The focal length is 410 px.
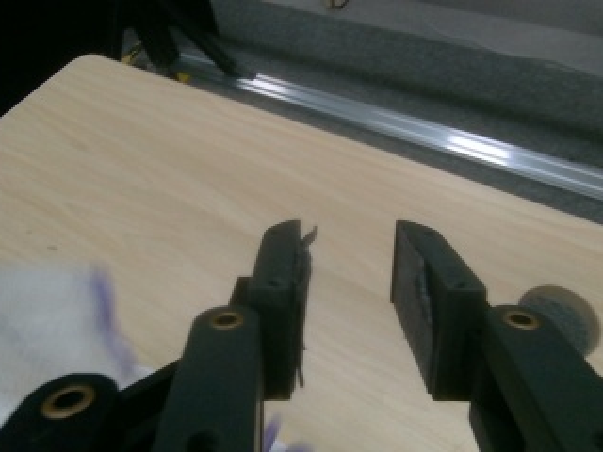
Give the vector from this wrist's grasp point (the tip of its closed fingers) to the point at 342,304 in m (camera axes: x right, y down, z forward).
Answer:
(0.017, 0.047, 0.169)

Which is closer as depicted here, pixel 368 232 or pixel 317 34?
pixel 368 232

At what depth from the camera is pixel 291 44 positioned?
1445 mm

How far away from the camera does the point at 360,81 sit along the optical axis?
129.9cm

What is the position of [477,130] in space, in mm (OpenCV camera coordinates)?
(495, -267, 1136)

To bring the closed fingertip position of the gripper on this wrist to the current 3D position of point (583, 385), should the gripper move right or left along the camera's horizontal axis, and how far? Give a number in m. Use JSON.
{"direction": "right", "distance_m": 0.026}

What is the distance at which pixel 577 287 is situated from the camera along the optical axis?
10.42 inches

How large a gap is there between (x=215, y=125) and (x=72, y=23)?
1.089 m

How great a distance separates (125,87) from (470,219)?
0.371 metres

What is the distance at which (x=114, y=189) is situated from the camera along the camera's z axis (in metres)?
0.365

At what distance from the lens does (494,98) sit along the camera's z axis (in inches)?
46.59

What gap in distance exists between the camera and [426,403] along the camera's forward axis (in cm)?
24.2

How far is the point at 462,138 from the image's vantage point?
110.1 centimetres

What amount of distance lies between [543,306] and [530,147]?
97.4cm

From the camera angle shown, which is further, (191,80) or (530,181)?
(191,80)

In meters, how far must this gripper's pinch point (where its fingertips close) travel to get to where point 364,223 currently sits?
0.204

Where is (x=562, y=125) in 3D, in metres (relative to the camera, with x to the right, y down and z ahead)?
(0.717, -0.277, 1.103)

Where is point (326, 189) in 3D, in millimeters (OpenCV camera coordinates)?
(21, -30, 334)

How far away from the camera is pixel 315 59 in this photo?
1384mm

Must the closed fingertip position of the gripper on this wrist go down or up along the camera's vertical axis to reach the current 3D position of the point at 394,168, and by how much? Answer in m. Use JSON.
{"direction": "up", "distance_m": 0.054}

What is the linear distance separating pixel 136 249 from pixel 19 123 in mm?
230

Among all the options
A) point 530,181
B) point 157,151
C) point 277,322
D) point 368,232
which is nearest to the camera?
point 277,322

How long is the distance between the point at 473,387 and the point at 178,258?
10.85 inches

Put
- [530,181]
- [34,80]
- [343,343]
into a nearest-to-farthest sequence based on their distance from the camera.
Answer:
[343,343]
[530,181]
[34,80]

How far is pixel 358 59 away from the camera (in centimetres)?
135.2

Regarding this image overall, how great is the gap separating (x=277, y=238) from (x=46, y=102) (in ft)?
1.513

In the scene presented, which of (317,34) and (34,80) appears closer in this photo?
(34,80)
